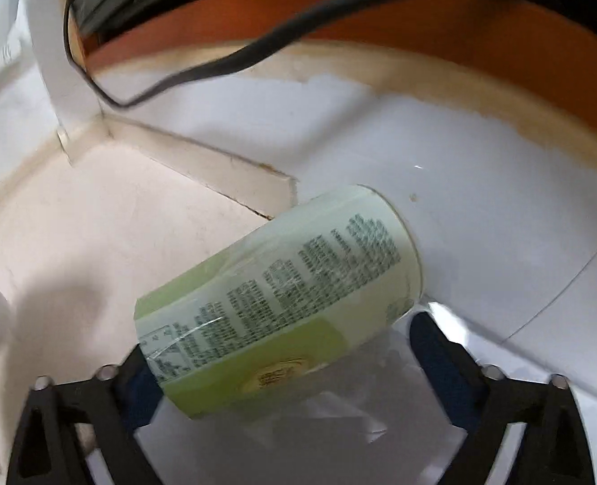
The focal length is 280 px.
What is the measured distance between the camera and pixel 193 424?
8.8 centimetres

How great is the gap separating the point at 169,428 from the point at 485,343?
0.458ft

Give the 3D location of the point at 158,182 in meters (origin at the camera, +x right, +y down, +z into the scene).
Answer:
(-0.108, -0.047, 0.192)

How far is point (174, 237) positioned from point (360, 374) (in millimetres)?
124

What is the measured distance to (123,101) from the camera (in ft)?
0.592

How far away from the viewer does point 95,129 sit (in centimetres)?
31.9

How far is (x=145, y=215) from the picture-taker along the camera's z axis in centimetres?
16.9

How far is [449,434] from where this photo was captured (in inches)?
3.00

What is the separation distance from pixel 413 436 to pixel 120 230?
7.93 inches

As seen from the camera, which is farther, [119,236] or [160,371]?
[119,236]

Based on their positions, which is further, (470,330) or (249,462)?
(470,330)

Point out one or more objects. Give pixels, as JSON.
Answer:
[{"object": "pale green labelled bottle", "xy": [283, 305]}]

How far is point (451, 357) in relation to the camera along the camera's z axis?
75 millimetres

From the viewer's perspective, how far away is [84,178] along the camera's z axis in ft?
0.740

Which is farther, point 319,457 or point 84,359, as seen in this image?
point 84,359

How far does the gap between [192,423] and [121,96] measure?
0.792 ft

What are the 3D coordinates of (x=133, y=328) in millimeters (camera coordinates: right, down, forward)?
(-81, 43, 115)

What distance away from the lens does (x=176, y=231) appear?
0.155 meters
